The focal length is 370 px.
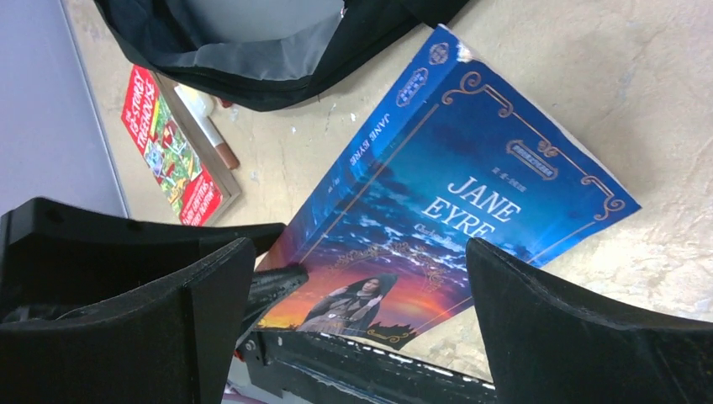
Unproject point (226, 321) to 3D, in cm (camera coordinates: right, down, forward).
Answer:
(-4.5, 3.7, 11.9)

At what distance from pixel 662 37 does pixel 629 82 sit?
2.4 cm

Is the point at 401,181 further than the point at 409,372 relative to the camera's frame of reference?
No

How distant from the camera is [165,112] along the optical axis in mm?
423

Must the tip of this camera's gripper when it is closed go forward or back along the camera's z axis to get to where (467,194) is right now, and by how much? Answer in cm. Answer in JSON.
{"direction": "forward", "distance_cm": 3.5}

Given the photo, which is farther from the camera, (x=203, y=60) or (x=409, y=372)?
(x=409, y=372)

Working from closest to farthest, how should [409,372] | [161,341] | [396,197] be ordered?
[161,341], [396,197], [409,372]

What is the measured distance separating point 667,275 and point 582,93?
0.395 ft

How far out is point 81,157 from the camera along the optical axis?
62.2 cm

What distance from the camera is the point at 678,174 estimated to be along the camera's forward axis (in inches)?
7.86

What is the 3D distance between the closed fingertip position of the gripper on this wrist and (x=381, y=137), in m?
0.049

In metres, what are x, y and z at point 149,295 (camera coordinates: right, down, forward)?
(-0.052, 0.021, 0.088)

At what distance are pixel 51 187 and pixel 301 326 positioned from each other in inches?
23.18

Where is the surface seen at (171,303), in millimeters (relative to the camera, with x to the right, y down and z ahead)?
(-45, 22, 85)

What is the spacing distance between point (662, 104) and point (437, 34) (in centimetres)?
14.1

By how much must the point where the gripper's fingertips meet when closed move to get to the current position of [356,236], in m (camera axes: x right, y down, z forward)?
(-0.002, 0.000, 0.048)

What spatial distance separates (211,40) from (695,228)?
1.300ft

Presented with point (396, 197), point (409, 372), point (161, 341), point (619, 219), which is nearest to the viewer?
point (161, 341)

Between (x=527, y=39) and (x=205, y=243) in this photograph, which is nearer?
(x=205, y=243)

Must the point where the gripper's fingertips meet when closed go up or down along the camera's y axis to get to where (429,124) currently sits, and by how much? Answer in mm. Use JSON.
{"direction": "up", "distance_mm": 50}

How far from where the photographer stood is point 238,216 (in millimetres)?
440

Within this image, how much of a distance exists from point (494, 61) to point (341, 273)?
0.166 metres

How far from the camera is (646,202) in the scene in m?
0.212

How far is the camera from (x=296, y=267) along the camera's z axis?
0.202 m

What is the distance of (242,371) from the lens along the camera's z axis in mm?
538

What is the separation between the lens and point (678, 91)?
0.190m

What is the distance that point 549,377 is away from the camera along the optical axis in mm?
84
